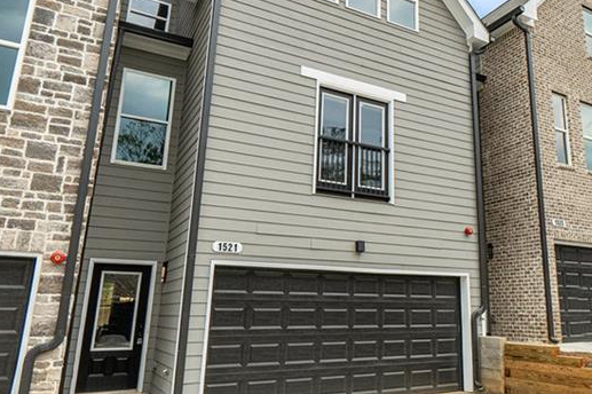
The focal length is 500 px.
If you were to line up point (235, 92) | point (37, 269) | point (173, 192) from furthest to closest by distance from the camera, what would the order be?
1. point (173, 192)
2. point (235, 92)
3. point (37, 269)

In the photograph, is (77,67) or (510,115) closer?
(77,67)

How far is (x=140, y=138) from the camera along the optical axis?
1085cm

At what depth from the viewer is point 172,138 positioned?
11.0 m

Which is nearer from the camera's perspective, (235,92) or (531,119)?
(235,92)

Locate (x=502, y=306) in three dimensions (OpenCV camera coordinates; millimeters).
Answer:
(5019, 2651, 11425)

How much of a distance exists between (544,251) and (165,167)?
8.35 meters

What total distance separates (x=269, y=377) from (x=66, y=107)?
17.1 ft

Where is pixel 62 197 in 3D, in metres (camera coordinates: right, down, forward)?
(-3.13, -0.03, 7.82)

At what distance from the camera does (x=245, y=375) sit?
8527 millimetres

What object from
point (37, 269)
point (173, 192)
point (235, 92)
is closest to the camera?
point (37, 269)

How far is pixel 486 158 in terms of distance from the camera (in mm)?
12523

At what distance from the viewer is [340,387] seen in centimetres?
904

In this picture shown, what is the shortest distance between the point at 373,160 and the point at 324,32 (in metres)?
2.78

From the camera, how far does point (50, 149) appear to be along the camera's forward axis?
25.9 feet

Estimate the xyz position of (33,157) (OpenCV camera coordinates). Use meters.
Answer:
(-3.49, -0.58, 7.79)

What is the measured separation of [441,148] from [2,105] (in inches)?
301

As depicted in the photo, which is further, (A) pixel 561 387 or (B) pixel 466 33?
(B) pixel 466 33

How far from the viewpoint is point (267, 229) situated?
28.9 ft

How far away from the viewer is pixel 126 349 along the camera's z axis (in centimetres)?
1031

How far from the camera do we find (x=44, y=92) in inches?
315

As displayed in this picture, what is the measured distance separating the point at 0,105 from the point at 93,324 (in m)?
4.34

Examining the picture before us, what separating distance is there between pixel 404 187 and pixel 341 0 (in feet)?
13.7
